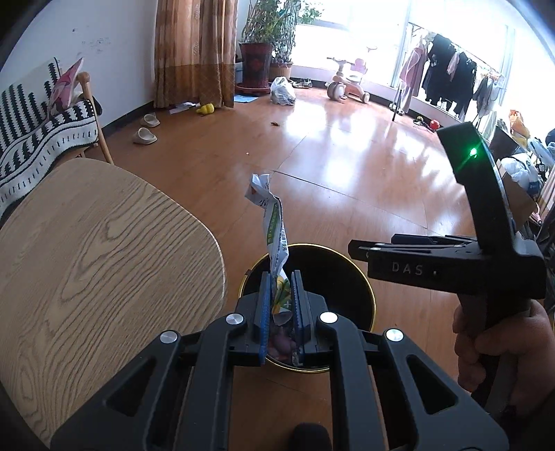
From the lens, the point at (348, 92) is about 220 centimeters away.
The point at (151, 293) and the point at (348, 92) are 284 centimeters apart.
The camera sees the point at (304, 264) at a depth of 45 centimeters.
The direct distance between the point at (190, 66) and the point at (382, 90) works out to 237 centimeters.
The depth of the point at (300, 152) is 115 centimeters.
The distance from the camera to the point at (151, 293) is 14 centimeters.
Of the point at (190, 66) and the point at (382, 90), the more distant from the viewpoint is the point at (382, 90).
